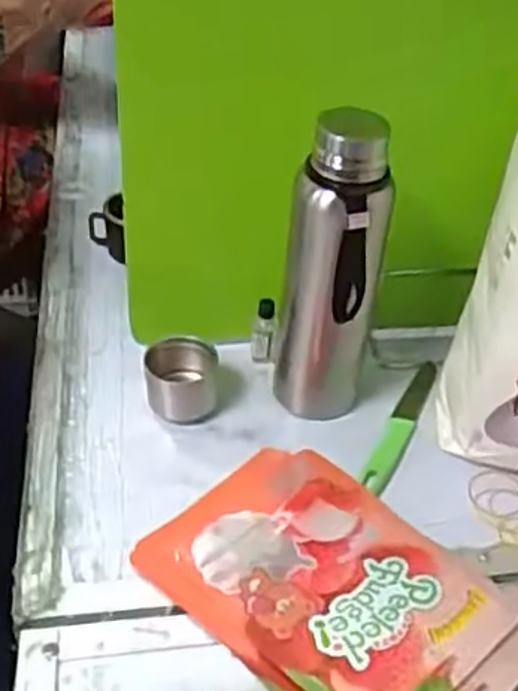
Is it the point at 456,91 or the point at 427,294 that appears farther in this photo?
the point at 427,294

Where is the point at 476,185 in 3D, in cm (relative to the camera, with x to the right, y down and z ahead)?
(18.4, -13.5, 71.6)

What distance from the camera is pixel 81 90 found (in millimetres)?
1191

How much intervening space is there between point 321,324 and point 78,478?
0.230 metres

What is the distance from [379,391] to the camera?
772 millimetres

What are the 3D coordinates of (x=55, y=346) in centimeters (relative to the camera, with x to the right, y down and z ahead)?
(-18.6, 0.2, 79.7)

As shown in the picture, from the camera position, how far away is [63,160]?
1047 mm

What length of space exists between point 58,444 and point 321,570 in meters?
0.248

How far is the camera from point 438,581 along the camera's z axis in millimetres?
600

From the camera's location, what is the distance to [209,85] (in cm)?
55.3

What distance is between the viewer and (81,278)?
877 millimetres

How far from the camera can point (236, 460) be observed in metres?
0.709

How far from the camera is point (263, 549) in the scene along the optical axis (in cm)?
62.0

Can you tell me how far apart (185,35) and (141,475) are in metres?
0.353

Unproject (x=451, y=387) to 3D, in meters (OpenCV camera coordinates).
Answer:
(0.164, 0.036, 0.717)

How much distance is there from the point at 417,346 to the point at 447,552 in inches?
9.59

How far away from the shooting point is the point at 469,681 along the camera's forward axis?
0.546 meters

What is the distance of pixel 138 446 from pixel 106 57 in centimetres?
85.1

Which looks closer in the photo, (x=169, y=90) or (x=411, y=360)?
(x=169, y=90)

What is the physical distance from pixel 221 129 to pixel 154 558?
310mm

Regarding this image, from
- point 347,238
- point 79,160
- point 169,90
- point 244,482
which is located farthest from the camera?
point 79,160

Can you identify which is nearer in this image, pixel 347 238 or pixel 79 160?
pixel 347 238

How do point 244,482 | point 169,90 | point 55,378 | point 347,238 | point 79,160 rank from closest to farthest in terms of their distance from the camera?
point 169,90 → point 347,238 → point 244,482 → point 55,378 → point 79,160
